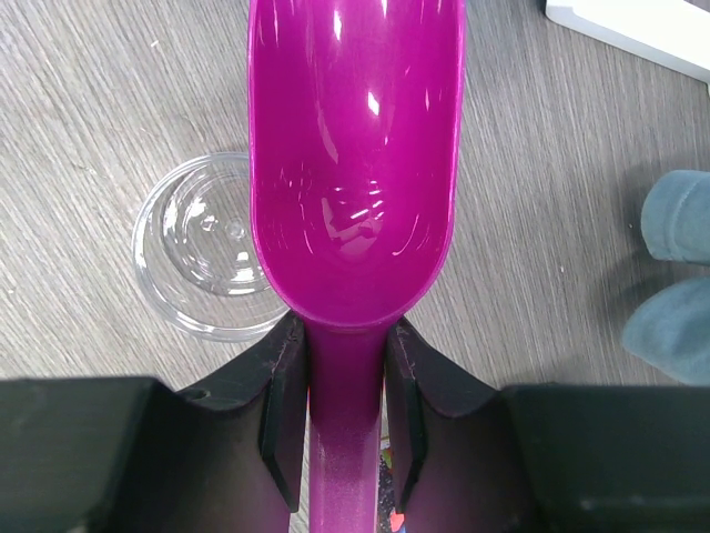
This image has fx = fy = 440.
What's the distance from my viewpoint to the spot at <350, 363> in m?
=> 0.122
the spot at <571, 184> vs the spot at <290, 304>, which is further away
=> spot at <571, 184>
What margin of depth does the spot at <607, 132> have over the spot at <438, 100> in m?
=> 0.181
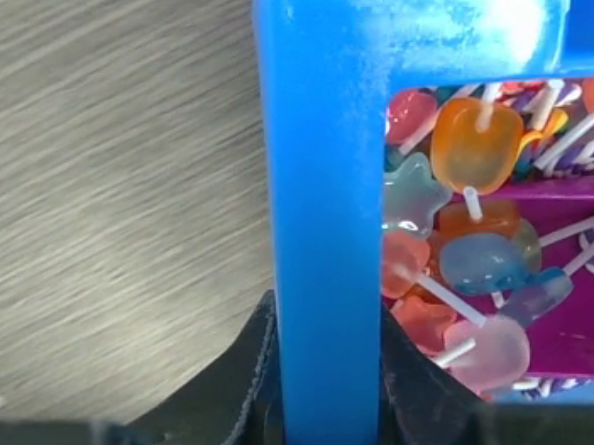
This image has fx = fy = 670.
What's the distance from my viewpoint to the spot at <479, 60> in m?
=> 0.076
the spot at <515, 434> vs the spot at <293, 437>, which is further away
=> spot at <293, 437>
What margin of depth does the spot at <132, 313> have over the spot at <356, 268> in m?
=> 0.143
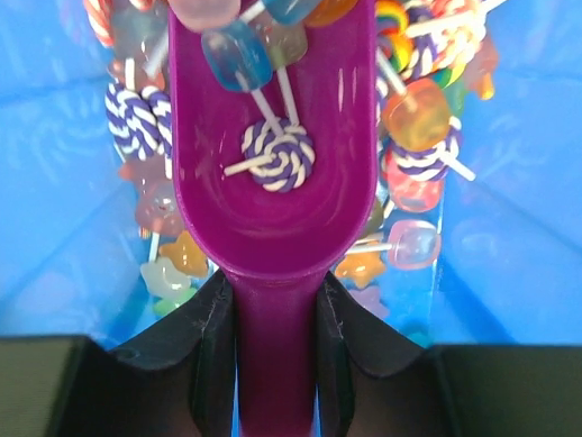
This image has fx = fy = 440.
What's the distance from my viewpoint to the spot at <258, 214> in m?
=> 0.134
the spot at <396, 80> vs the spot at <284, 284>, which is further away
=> spot at <396, 80>
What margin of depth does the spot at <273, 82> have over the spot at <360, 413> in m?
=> 0.072
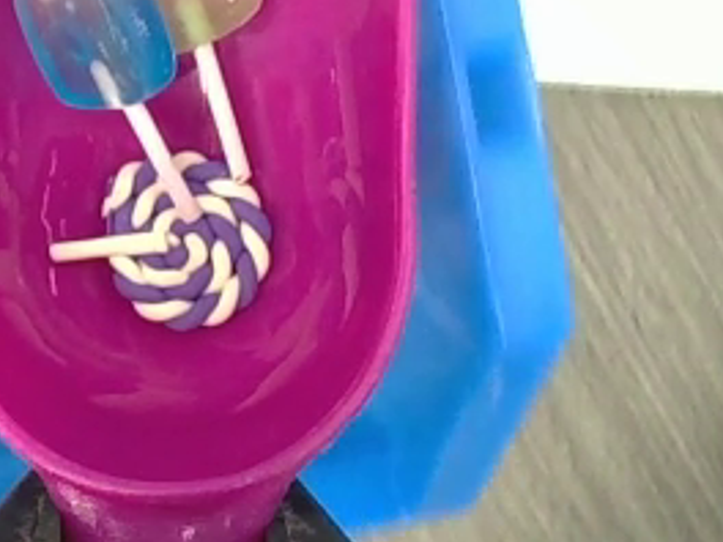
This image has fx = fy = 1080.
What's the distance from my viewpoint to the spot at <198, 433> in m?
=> 0.123
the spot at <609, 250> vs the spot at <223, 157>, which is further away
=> spot at <609, 250>
